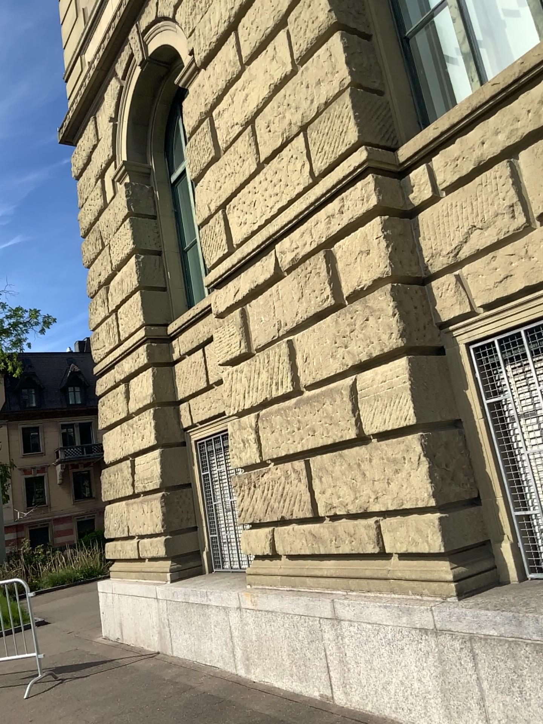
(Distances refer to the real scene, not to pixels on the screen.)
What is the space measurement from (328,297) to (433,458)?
1.45m

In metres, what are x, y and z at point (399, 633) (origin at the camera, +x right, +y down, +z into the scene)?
(0.80, 1.74, 3.77)

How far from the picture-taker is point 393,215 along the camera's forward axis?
4289 mm

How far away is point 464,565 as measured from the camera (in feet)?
12.0

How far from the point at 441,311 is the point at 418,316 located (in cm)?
20

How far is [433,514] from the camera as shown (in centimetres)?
379

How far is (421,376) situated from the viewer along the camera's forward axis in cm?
397

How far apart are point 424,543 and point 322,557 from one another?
3.32ft

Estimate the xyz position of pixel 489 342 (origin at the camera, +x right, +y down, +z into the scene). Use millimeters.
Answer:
(1407, -77, 3875)

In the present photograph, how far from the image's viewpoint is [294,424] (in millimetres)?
4832

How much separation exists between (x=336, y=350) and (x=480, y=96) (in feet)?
6.32

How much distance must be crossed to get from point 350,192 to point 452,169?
0.80m

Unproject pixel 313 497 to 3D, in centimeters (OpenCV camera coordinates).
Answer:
(34, 110, 463)

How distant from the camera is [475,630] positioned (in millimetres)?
3355

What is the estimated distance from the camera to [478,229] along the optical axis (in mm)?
3850

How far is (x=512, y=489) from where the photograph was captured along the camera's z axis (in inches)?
151

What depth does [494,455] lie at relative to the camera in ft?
12.8
